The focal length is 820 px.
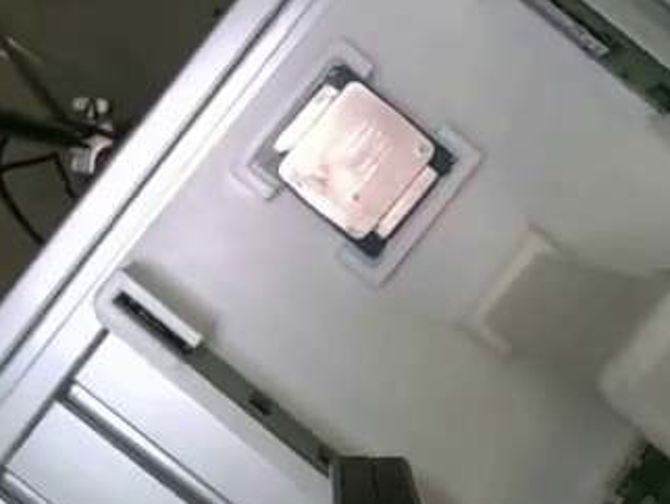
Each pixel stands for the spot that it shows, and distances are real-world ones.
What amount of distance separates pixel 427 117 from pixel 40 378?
0.164m

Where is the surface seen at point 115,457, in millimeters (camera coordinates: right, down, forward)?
(-78, 72, 295)

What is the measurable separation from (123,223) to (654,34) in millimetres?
203

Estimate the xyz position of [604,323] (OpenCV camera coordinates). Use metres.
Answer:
(0.053, 0.014, 0.166)

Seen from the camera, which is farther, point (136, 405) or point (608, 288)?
point (136, 405)

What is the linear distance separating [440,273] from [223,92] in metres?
0.100

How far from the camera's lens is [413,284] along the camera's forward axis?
28.4cm

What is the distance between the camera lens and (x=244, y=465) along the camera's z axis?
0.966 feet

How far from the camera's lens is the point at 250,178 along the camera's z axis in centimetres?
27.2

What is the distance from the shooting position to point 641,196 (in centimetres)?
28.5

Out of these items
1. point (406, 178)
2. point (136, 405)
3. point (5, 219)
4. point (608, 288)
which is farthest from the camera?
point (5, 219)

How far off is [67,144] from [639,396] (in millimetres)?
618

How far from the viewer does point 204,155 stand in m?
0.285

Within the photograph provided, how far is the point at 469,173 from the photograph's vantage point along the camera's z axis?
0.905 ft

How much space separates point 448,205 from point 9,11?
1.017 metres

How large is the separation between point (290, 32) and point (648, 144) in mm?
132

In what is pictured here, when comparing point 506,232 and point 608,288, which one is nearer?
point 608,288

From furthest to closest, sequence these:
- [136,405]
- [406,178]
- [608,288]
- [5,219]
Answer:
1. [5,219]
2. [136,405]
3. [406,178]
4. [608,288]

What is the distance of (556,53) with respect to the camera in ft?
0.928

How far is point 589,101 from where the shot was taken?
0.284m

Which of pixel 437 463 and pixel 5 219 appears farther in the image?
pixel 5 219

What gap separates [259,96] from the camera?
11.08 inches

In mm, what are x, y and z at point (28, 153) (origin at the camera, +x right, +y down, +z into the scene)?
(-422, -136, 1105)
